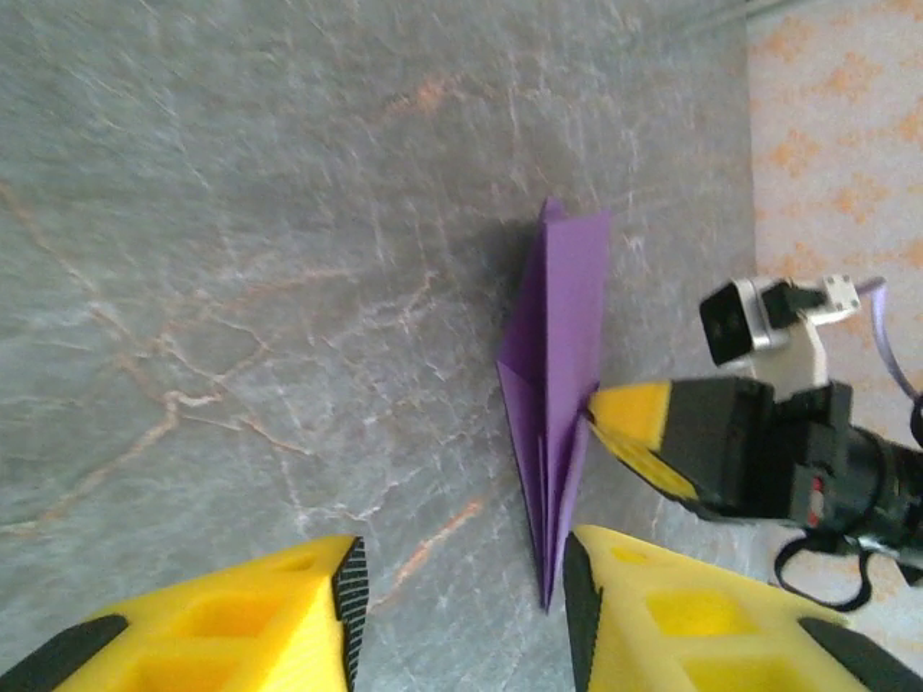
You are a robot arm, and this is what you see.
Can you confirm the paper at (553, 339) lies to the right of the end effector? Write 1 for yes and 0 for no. 1
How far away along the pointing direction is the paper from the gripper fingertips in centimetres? ~16.0 cm
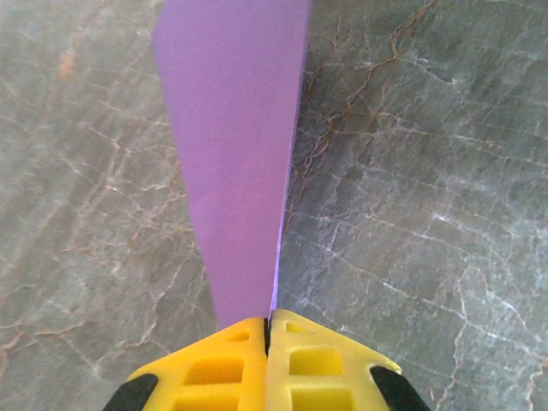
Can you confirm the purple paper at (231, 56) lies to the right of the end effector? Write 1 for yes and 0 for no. 0
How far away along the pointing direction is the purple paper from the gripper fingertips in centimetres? ~9.7 cm
